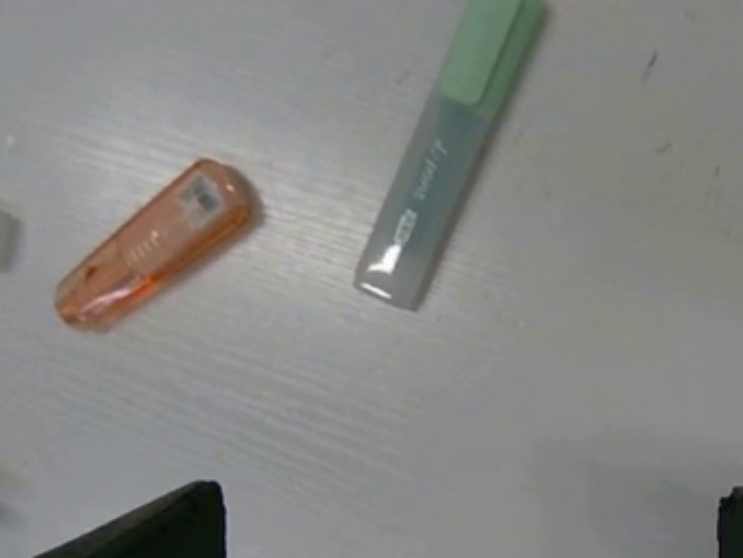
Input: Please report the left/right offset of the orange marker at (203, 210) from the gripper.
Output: left by 10.2 cm
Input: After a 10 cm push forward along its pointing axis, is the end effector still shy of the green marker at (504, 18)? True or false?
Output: true
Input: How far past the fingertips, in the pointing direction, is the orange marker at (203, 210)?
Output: 16.6 cm
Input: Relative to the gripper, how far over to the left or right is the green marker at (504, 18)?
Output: right by 0.6 cm
